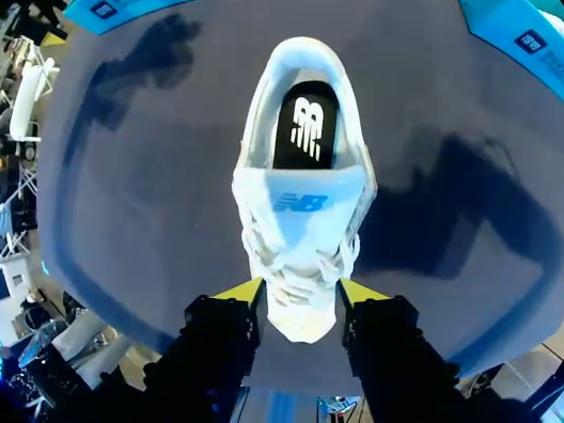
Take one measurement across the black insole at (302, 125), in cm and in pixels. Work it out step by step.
Real size ≈ 4.7 cm
Edge pixels: (278, 123), (335, 128)
Size in the image = √((335 − 278)² + (128 − 123)²) = 57 px
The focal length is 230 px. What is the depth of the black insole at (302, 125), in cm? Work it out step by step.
Distance = focal length × real size ÷ size in the image = 230 × 4.7 ÷ 57 = 19.0 cm
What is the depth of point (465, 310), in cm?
24.9
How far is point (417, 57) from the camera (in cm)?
23.1
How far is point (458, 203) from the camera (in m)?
0.242
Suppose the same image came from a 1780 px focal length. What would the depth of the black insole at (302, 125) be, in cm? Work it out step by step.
Distance = focal length × real size ÷ size in the image = 1780 × 4.7 ÷ 57 = 146.8 cm
